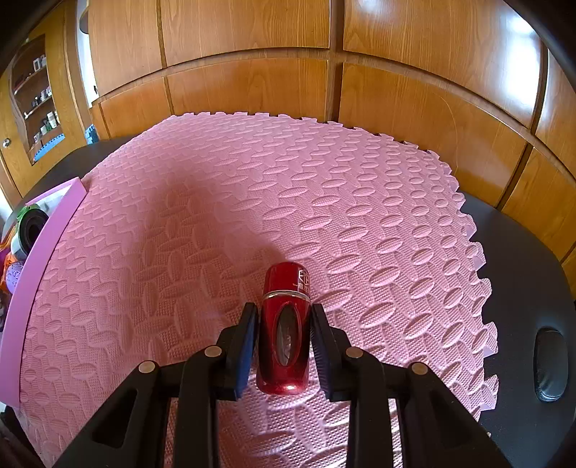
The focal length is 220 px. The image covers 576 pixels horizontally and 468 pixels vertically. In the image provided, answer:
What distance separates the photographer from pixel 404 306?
131 mm

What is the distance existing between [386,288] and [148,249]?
0.611ft

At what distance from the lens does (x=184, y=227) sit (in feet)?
0.575

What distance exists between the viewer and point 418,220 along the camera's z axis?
0.185 meters

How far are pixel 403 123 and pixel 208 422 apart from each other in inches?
16.63

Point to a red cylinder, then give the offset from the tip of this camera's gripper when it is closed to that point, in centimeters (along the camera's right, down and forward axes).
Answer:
[284, 329], offset (-0.1, 0.1, -2.9)

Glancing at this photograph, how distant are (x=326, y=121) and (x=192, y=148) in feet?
0.776

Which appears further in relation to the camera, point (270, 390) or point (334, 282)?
point (334, 282)

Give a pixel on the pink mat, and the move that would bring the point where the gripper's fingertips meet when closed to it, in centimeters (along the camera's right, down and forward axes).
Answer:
(360, 216), offset (6.6, -6.7, 5.6)

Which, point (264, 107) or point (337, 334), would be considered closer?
point (337, 334)

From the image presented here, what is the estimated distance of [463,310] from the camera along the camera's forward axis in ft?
0.409

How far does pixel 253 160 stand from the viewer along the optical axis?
24.2 centimetres

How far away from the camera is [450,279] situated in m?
0.143

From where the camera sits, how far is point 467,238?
17.4 cm

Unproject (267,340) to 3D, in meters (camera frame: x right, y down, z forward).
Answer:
(-0.008, 0.043, 0.101)

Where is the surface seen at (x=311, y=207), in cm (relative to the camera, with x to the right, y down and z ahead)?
(2.4, -3.8, 19.0)

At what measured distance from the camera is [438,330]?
0.118m

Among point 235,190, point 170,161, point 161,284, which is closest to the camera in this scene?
point 161,284

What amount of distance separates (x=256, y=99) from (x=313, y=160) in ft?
0.758
